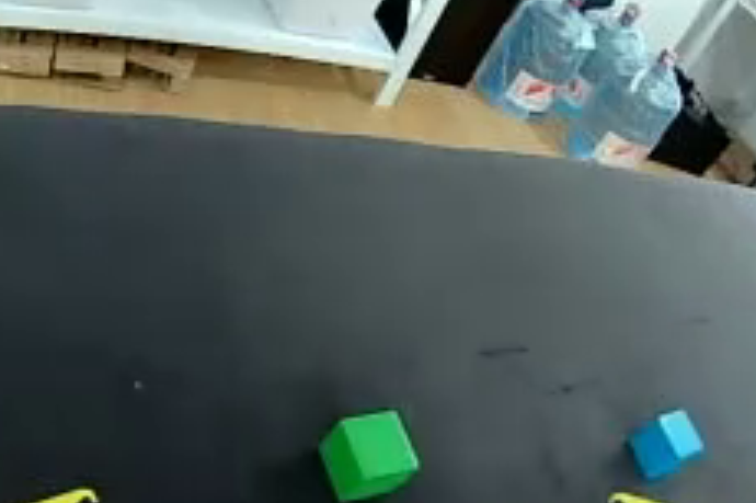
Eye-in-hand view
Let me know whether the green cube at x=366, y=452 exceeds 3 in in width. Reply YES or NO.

NO

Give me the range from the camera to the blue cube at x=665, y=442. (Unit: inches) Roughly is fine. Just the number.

15

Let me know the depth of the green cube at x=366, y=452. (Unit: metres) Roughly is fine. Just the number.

0.29

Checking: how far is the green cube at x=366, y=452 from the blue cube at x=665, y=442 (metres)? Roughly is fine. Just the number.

0.20

